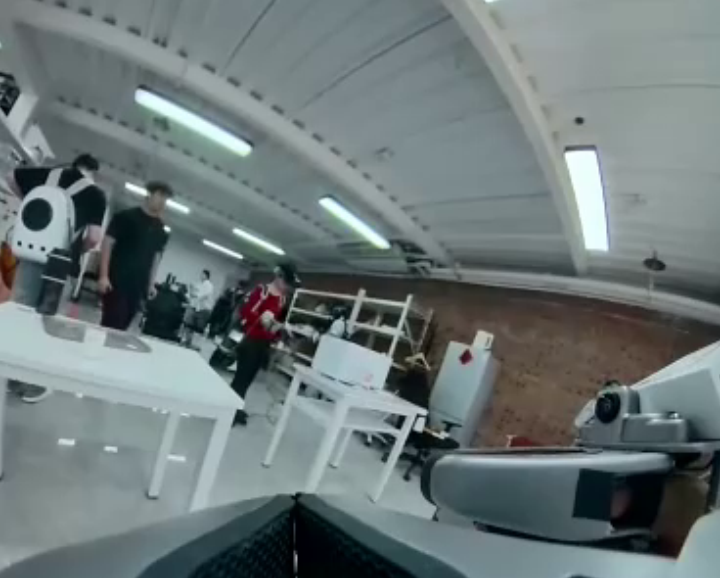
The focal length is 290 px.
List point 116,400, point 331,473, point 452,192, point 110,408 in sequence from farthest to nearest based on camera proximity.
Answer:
point 452,192, point 331,473, point 110,408, point 116,400

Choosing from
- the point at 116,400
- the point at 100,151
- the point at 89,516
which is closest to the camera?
the point at 116,400

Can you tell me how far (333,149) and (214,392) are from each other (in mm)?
3024

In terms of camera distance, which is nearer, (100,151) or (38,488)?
(38,488)

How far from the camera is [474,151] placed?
103.21 inches

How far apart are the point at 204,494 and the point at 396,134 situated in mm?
2995

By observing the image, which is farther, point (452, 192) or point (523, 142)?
point (452, 192)

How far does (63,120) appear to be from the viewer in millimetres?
2840

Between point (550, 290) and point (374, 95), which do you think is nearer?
point (374, 95)

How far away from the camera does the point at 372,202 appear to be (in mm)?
3608

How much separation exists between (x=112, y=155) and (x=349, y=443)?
6.080 m

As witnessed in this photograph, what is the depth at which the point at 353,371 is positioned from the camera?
6.073ft

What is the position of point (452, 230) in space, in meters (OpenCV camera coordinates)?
(1.259, -0.804, 4.111)

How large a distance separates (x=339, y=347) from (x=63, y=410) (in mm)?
1923

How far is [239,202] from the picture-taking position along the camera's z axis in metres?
5.282

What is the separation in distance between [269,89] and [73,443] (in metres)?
3.105

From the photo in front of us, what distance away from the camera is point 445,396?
3407mm

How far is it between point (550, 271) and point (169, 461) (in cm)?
489.4

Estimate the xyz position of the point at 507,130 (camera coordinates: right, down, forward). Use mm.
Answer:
(1184, -1260, 2249)

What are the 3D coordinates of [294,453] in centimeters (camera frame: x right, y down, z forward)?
(-52.4, 140.4, 223.2)

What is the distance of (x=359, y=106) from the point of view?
247.2 cm

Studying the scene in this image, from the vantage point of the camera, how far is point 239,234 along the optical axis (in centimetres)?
596.7

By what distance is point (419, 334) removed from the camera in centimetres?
462.0
